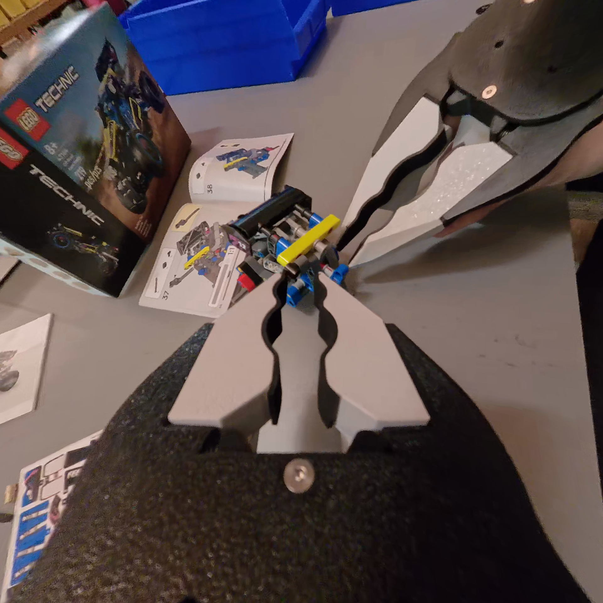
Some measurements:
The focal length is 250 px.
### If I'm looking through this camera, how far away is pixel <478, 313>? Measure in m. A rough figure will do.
0.18 m

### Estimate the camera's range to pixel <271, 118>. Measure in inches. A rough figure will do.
14 in

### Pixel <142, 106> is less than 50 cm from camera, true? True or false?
true

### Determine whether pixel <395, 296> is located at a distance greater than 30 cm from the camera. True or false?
false

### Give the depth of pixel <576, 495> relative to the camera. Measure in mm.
128 mm

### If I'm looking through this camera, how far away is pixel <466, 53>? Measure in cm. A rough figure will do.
13 cm

